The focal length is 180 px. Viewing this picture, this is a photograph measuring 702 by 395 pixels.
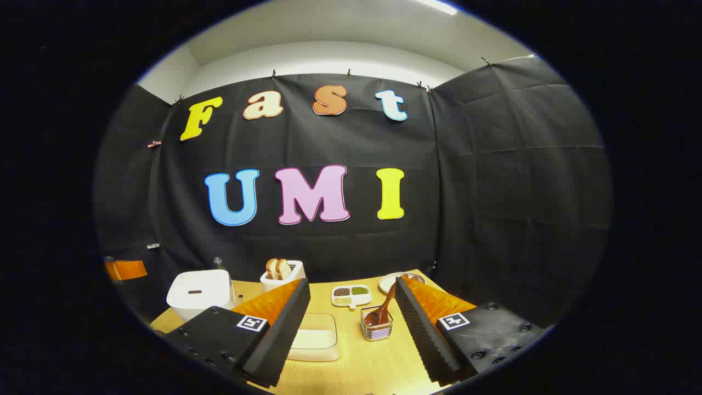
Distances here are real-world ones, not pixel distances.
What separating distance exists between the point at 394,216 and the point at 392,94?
0.94 meters

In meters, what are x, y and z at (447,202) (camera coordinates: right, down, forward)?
(0.592, 0.003, 0.975)

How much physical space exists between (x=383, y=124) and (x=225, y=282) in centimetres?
115.3

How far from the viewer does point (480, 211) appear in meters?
0.77

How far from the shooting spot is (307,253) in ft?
2.71

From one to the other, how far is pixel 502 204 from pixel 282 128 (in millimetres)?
1224

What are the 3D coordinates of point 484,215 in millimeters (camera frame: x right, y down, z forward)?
(712, 80, 747)

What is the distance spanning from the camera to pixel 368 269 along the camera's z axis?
0.90m

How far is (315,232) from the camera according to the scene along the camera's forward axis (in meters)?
0.84

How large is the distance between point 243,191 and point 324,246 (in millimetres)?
517

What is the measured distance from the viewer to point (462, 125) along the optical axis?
0.86m

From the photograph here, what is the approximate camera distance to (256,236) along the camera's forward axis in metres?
0.77

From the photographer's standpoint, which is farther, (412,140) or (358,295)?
(412,140)

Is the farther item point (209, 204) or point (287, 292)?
point (209, 204)

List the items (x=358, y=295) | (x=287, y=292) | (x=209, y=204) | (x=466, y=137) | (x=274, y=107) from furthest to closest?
1. (x=466, y=137)
2. (x=274, y=107)
3. (x=209, y=204)
4. (x=358, y=295)
5. (x=287, y=292)

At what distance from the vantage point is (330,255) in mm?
854

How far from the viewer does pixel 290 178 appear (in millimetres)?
808

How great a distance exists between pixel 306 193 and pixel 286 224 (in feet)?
0.66

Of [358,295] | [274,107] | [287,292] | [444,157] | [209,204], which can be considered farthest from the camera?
[444,157]

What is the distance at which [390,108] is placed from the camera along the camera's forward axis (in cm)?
96.8

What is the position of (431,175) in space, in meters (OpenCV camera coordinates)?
(0.499, -0.188, 1.011)

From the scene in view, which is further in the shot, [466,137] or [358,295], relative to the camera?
[466,137]

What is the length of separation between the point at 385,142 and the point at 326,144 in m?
0.34
